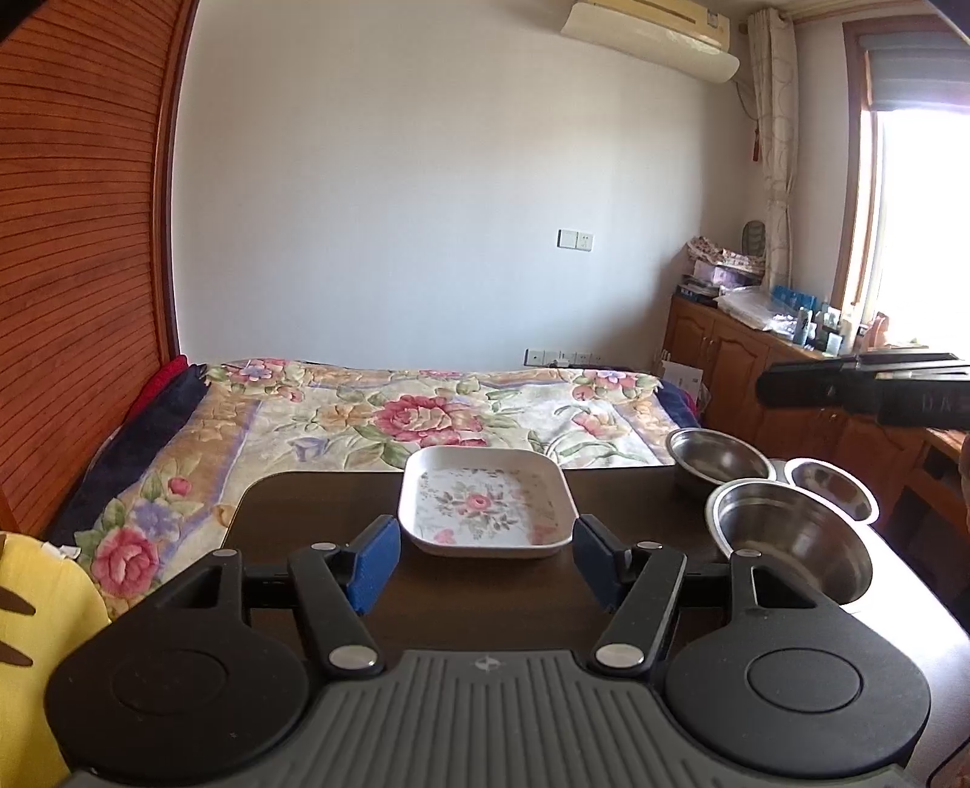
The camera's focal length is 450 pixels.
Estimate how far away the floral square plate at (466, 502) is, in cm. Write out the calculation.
Physical span ≈ 15.2 cm
Edges: (399, 498), (574, 506)
Span in the image = √((574 - 399)² + (506 - 498)²) = 175 px
Depth = focal length · physical span / span in the image = 450 · 15.2 / 175 = 39.1 cm
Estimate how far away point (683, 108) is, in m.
1.723
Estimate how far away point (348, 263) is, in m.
1.845
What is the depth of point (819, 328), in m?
1.459
